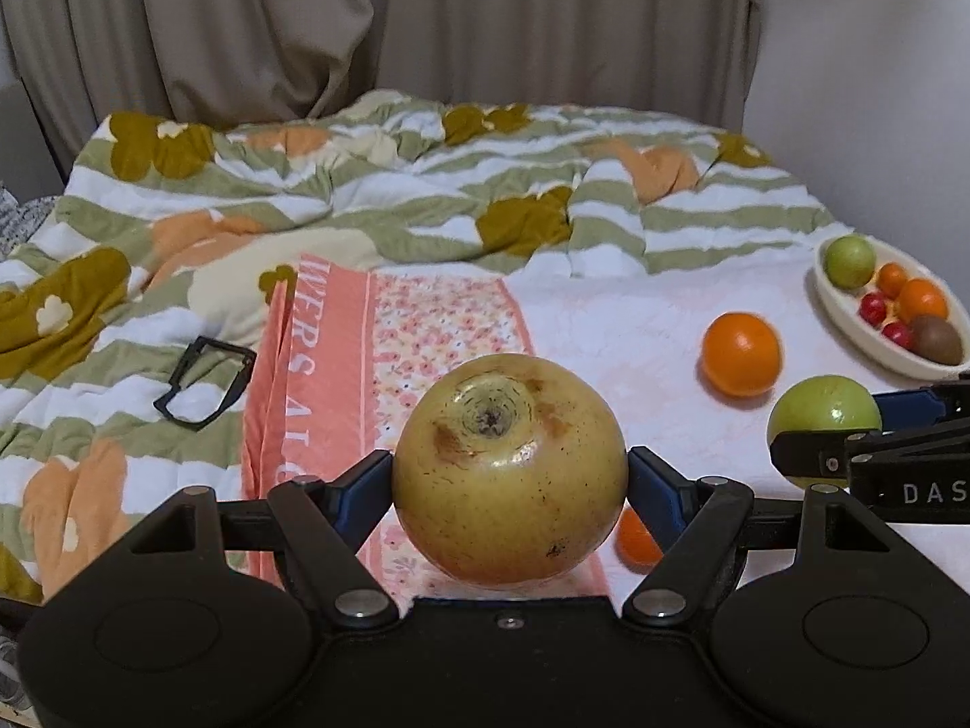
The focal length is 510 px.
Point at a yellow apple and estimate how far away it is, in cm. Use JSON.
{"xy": [512, 452], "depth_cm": 11.7}
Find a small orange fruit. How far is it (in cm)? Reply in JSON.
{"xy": [636, 544], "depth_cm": 22.4}
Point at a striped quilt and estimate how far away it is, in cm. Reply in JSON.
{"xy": [170, 239], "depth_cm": 67.7}
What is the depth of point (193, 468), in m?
0.458
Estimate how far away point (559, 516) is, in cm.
11.6
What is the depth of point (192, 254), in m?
0.659
